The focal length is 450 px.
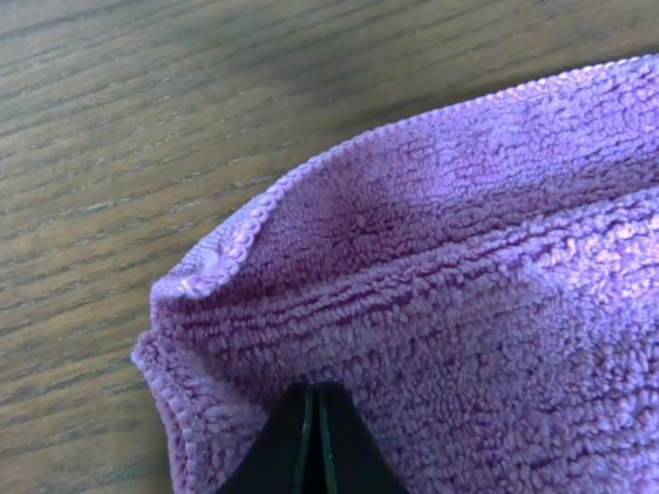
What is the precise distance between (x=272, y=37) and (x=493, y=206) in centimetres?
7.7

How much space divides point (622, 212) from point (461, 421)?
57 mm

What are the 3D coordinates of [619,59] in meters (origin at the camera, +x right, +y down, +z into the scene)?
(0.075, -0.049, 0.118)

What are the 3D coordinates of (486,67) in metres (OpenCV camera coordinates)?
(0.042, -0.048, 0.120)

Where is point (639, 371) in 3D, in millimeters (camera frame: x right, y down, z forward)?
(64, 26, 94)

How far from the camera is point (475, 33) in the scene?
122 mm

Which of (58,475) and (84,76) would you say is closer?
(58,475)

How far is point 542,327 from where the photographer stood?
0.316 feet

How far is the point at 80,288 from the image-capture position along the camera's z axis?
0.11m

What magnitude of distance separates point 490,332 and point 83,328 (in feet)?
0.32

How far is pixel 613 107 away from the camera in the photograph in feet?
0.34

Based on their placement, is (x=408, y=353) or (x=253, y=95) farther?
(x=253, y=95)

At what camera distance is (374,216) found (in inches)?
4.10

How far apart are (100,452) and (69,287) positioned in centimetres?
4.1

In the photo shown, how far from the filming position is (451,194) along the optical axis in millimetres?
104

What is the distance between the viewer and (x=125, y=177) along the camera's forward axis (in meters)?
0.12

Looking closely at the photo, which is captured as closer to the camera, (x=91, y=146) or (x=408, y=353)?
(x=408, y=353)

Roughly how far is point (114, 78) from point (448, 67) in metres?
0.09

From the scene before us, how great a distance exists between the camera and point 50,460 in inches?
3.98

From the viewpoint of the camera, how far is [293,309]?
9.8 centimetres

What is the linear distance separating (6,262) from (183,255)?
1.92 inches
